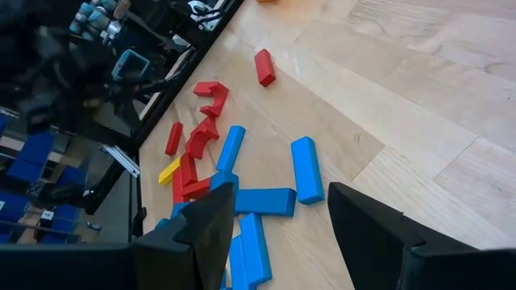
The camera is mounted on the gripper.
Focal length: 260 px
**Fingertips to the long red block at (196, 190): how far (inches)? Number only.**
12.8

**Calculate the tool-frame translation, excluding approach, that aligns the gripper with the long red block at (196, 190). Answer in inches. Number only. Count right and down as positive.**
[-4.4, 6.0]

